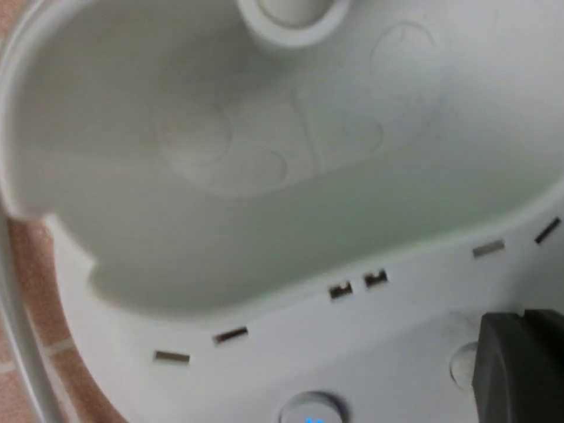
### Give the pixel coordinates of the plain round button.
(460, 368)

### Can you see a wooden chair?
No.

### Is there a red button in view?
No.

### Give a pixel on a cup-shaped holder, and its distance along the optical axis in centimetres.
(294, 147), 11.8 cm

